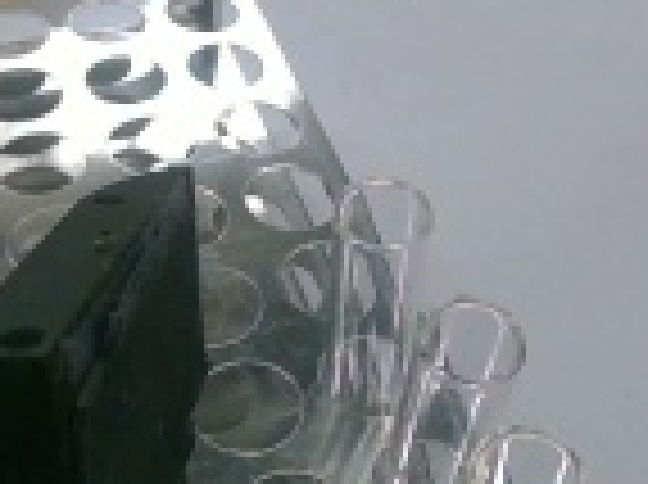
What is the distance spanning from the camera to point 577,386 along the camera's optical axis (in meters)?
0.271

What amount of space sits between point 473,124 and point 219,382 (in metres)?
0.197

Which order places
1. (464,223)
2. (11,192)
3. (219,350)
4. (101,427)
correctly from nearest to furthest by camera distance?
1. (101,427)
2. (219,350)
3. (11,192)
4. (464,223)

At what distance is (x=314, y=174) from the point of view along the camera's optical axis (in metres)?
0.214

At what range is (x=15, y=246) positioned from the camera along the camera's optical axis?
7.56 inches

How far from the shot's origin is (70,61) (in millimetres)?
232

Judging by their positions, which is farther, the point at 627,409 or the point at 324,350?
the point at 627,409

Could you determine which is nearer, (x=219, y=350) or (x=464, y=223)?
(x=219, y=350)

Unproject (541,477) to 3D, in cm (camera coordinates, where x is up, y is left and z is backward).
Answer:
(-6.1, -5.6, -25.1)

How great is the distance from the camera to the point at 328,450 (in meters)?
0.166

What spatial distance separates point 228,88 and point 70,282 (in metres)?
0.156

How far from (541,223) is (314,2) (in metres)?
0.137

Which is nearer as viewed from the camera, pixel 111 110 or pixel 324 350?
pixel 324 350

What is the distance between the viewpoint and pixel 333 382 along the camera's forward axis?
0.176 meters

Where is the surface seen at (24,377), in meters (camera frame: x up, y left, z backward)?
(-0.009, 0.021, -0.070)

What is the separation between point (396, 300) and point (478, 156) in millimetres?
153

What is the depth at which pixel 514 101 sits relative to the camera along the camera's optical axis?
1.173 feet

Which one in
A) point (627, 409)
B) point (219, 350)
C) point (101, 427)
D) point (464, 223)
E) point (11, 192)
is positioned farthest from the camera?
point (464, 223)

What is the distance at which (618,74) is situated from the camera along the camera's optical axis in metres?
0.374

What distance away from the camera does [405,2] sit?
0.394 metres

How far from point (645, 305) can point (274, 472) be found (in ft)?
0.555

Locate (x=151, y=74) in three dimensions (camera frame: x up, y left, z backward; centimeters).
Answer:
(3.9, 3.9, -23.1)

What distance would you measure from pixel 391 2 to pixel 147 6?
0.538 ft
